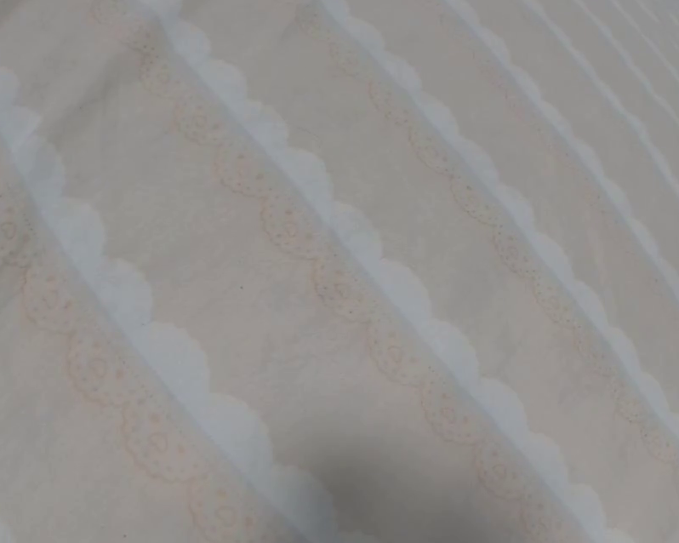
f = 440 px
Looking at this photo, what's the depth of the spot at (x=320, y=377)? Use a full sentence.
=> Seen from the camera, the spot at (x=320, y=377) lies at a depth of 0.144 meters.
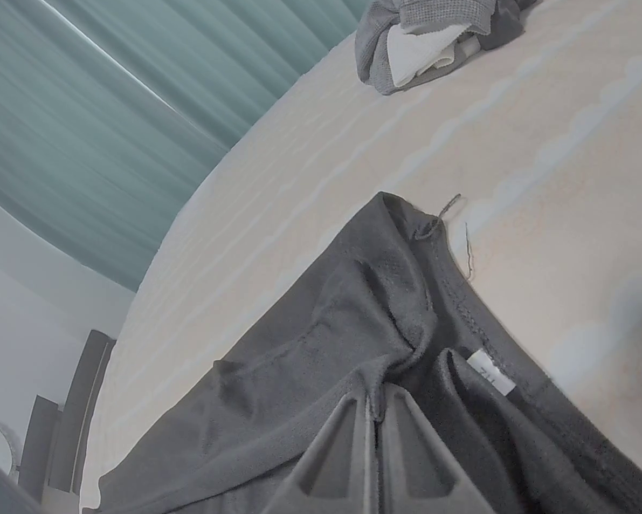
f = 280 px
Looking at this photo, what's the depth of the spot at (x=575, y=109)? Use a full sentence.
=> Seen from the camera, the spot at (x=575, y=109) lies at a depth of 0.100 meters.
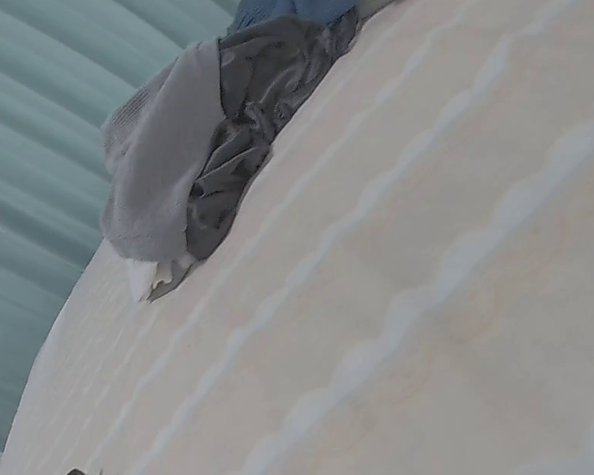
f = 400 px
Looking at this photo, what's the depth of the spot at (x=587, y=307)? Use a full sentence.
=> Seen from the camera, the spot at (x=587, y=307) lies at a depth of 0.094 meters.
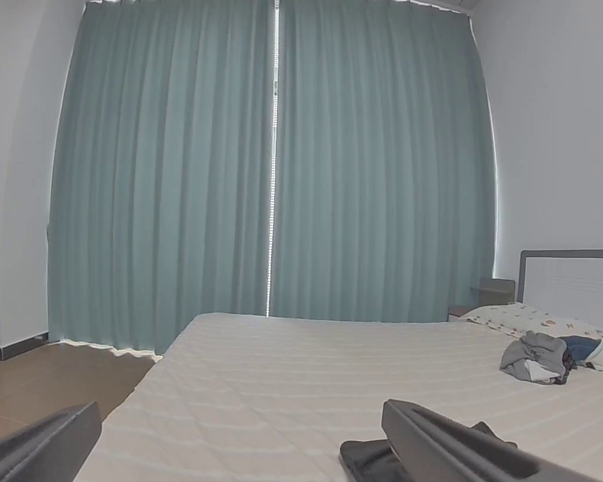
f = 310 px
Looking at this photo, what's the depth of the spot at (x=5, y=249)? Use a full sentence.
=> Seen from the camera, the spot at (x=5, y=249) lies at a depth of 1.334 meters.
